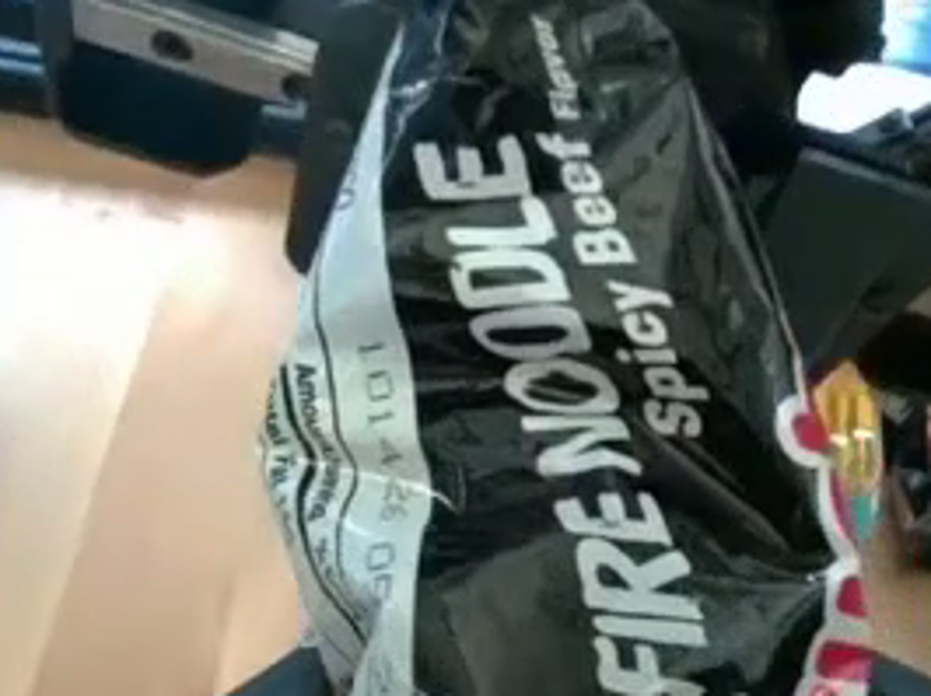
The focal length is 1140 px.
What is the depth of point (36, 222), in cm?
42.0
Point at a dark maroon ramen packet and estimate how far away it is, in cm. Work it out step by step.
Pixel: (554, 487)
Endpoints: (271, 486), (838, 479)
Span in pixels = sqrt((838 - 271)**2 + (486 - 479)**2) = 567 px
Physical span ~ 4.5 cm
Distance from the camera = focal length * physical span / span in pixels = 1140 * 4.5 / 567 = 9.0 cm
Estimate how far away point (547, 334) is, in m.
0.088
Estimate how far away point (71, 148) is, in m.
0.451
